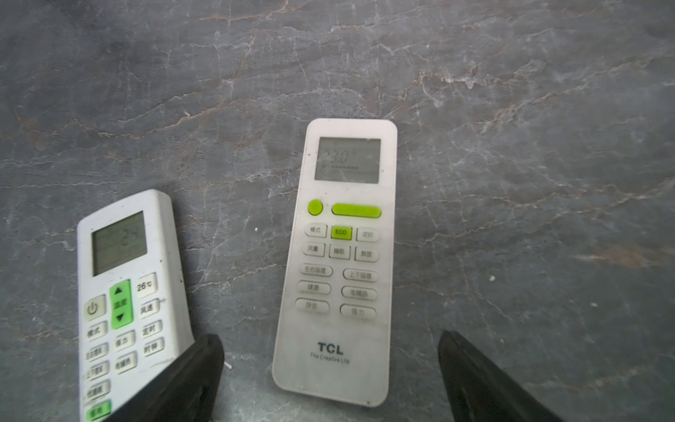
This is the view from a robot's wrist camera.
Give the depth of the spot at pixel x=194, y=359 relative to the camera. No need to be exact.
It's about 76 mm away.
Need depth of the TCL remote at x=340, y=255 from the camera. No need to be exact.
Approximately 121 mm.
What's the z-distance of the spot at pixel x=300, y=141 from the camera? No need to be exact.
Around 163 mm.
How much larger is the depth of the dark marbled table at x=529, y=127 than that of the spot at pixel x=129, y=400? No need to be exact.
The gap is 83 mm.
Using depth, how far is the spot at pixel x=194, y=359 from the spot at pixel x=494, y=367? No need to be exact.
It comes to 93 mm.
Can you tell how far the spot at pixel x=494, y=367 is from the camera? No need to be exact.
About 71 mm.
